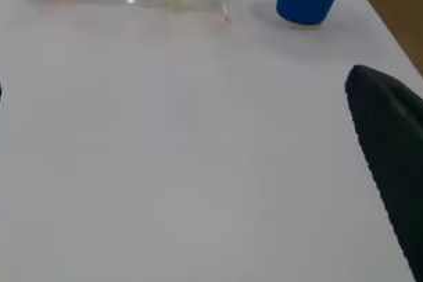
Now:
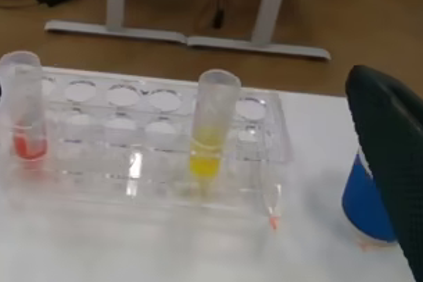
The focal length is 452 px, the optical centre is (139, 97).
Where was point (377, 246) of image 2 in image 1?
[302, 29]
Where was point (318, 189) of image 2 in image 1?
[261, 5]
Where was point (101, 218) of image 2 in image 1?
[105, 18]
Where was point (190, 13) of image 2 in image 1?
out of view
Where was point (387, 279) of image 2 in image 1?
[305, 44]
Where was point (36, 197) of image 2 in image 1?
[56, 9]
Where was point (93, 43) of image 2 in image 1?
hidden
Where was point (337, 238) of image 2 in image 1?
[273, 27]
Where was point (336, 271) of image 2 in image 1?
[270, 41]
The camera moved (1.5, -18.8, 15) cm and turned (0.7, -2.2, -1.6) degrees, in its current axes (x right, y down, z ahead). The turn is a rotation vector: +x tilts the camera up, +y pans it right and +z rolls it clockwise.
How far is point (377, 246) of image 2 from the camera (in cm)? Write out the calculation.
Same point in image 1: (302, 29)
Lens distortion: small
Without the rotation = (302, 29) rotated by (-0.7, 2.2, 1.6) degrees = (323, 39)
Disparity in y = 39 - 246 = -207 px
Pixels from centre = 39 - 97 = -58 px
Depth = (focal length * move down - pixels from centre * move ahead) / disparity = (452 * (-18.8) - (-58) * 15) / (-207) = (-8497.6 - (-870)) / (-207) = -7627.6 / (-207) = 36.8 cm
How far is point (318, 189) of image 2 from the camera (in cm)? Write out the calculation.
Same point in image 1: (261, 5)
Lens distortion: small
Without the rotation = (261, 5) rotated by (-0.7, 2.2, 1.6) degrees = (282, 13)
Disparity in y = 13 - 189 = -176 px
Pixels from centre = 13 - 97 = -84 px
Depth = (focal length * move down - pixels from centre * move ahead) / disparity = (452 * (-18.8) - (-84) * 15) / (-176) = (-8497.6 - (-1260)) / (-176) = -7237.6 / (-176) = 41.1 cm
